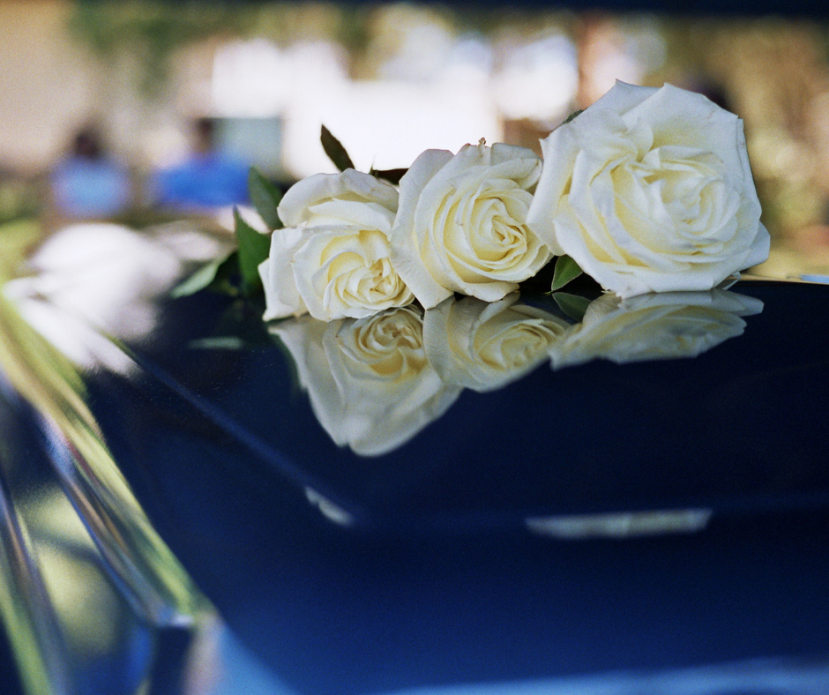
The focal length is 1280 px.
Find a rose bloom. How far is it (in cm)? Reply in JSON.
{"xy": [650, 193], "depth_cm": 53.6}
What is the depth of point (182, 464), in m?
0.431
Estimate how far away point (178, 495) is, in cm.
41.6
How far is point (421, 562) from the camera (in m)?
0.379
